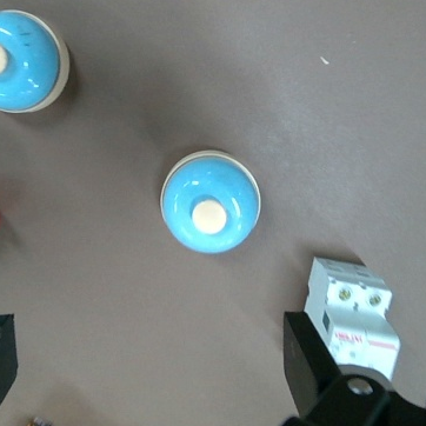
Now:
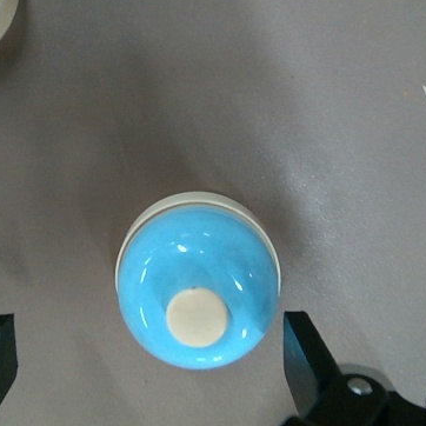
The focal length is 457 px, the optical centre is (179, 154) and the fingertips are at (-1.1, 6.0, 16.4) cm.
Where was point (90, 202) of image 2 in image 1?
[138, 171]
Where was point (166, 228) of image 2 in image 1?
[183, 174]
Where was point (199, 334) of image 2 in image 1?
[213, 226]
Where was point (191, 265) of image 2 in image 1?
[201, 189]
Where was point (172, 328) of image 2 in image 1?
[197, 227]
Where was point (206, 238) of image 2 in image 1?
[206, 173]
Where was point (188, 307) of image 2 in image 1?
[203, 212]
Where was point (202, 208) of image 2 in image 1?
[203, 158]
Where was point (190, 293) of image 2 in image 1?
[202, 204]
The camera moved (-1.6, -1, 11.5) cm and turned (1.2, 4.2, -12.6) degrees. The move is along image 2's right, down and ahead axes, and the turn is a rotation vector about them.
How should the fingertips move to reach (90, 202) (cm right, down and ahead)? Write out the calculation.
In image 1: (138, 171)
Lens distortion: small
Corrected for the turn = (138, 171) rotated by (-1.2, -4.2, 12.6) degrees = (100, 168)
Shift in y = 168 − 202 = -34 px
Pixels from centre = 168 − 154 = 14 px
Depth = (focal length × move down − pixels from centre × move ahead) ÷ shift = (457 × (-1) − 14 × 11.5) ÷ (-34) = (-457 − 161) ÷ (-34) = -618 ÷ (-34) = 18.2 cm
Right of the camera = (x − centre x) × depth ÷ focal length = (90 − 179) × 18.2 ÷ 457 = -3.5 cm
Down from the camera = (y − centre y) × depth ÷ focal length = (202 − 154) × 18.2 ÷ 457 = 1.9 cm
Offset = (right, down, depth) − fingertips = (-3.5, 1.9, 18.2) − (-1.1, 6.0, 16.4) = (-2.4, -4.1, 1.8) cm
Between the fingers? no
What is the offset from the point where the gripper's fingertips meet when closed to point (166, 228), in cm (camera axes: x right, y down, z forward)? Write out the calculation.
In image 1: (183, 174)
Lens distortion: small
Corrected for the turn = (183, 174) rotated by (-1.2, -4.2, 12.6) degrees = (144, 180)
Shift in y = 180 − 228 = -48 px
Pixels from centre = 180 − 154 = 26 px
Depth = (focal length × move down − pixels from centre × move ahead) ÷ shift = (457 × (-1) − 26 × 11.5) ÷ (-48) = (-457 − 299) ÷ (-48) = -756 ÷ (-48) = 15.8 cm
Right of the camera = (x − centre x) × depth ÷ focal length = (166 − 179) × 15.8 ÷ 457 = -0.4 cm
Down from the camera = (y − centre y) × depth ÷ focal length = (228 − 154) × 15.8 ÷ 457 = 2.6 cm
Offset = (right, down, depth) − fingertips = (-0.4, 2.6, 15.8) − (-1.1, 6.0, 16.4) = (0.7, -3.4, -0.6) cm
Between the fingers? no
